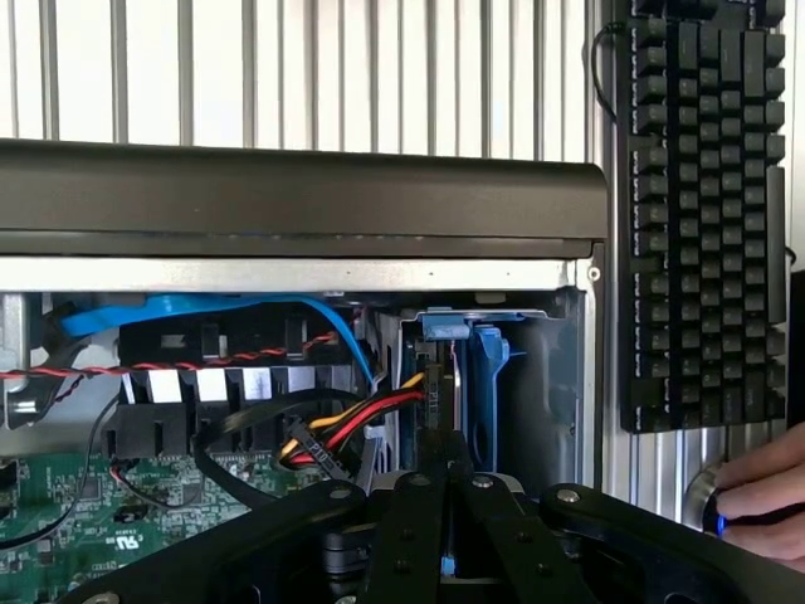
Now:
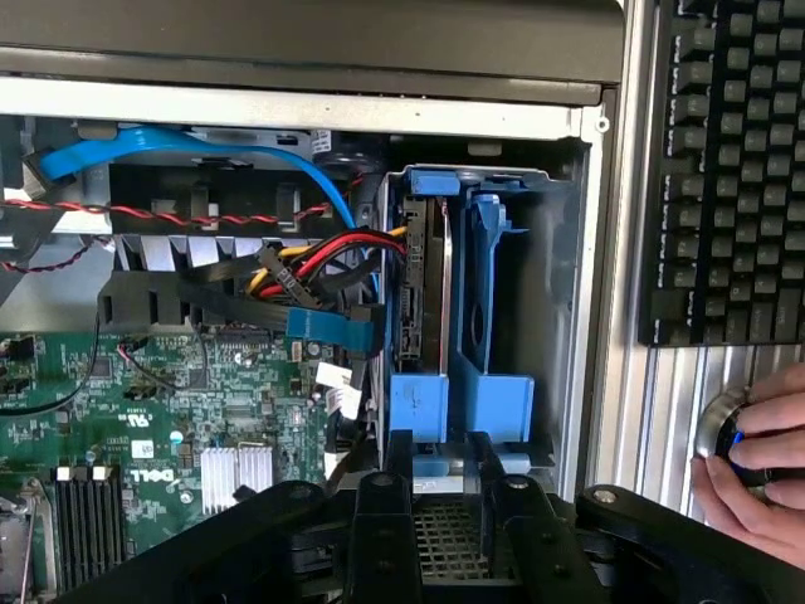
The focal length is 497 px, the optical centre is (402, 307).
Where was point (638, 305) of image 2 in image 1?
[618, 392]
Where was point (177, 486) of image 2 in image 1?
out of view
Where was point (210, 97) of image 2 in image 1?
[238, 267]
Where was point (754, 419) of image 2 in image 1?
[736, 501]
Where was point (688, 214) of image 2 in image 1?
[659, 310]
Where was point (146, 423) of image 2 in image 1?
[136, 545]
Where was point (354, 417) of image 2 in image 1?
hidden
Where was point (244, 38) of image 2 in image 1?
[271, 213]
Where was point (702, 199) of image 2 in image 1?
[669, 298]
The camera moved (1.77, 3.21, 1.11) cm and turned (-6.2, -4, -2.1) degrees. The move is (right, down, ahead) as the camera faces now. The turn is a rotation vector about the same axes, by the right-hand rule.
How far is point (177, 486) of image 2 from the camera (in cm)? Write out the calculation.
Same point in image 1: out of view, so can't triangulate
Depth ≈ 32.3 cm
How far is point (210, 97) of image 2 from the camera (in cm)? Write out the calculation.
Same point in image 1: (238, 267)
Lens distortion: small
Corrected for the turn = (238, 267) rotated by (6.2, 4, 2.1) degrees = (276, 208)
Parallax in y = 208 - 97 = 111 px
Pixels from centre = 208 - 307 = -99 px
Depth = (focal length · move down - pixels from centre · move ahead) / parallax = (497 · 3.21 - (-99) · 1.11) / 111 = (1595.37 - (-109.89)) / 111 = 1705.26 / 111 = 15.4 cm
